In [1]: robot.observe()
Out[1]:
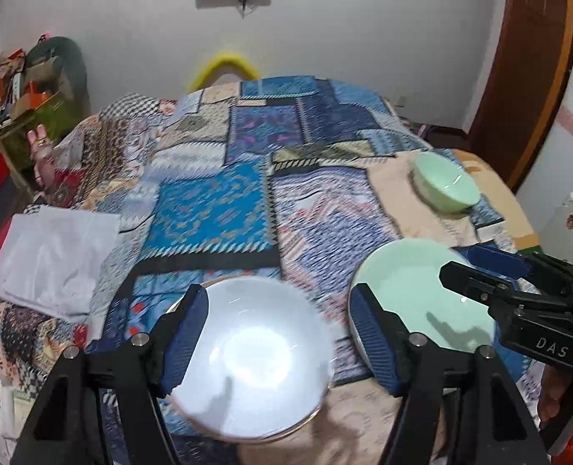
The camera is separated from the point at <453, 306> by 25.8 cm.
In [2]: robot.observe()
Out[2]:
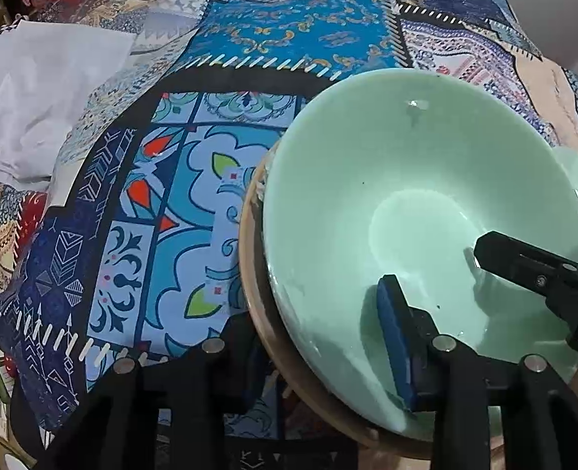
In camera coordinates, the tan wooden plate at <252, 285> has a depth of 9.1 cm.
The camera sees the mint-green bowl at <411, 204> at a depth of 14.3 cm.
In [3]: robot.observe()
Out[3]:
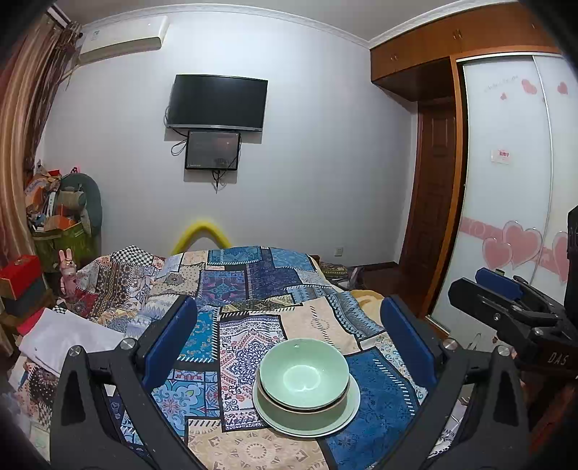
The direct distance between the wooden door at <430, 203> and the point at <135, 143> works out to 275.2 cm.
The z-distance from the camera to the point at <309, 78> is 159.4 cm.
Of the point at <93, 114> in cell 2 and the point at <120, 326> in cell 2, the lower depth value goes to the point at <120, 326> in cell 2.
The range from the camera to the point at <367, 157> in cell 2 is 13.2 cm.
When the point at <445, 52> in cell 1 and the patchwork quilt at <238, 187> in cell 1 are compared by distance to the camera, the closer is the patchwork quilt at <238, 187> in cell 1.
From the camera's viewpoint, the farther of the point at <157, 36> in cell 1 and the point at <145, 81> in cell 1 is the point at <145, 81> in cell 1.
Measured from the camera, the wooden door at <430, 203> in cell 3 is 196.3 cm away.
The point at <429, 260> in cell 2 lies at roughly 13.5 cm from the camera.
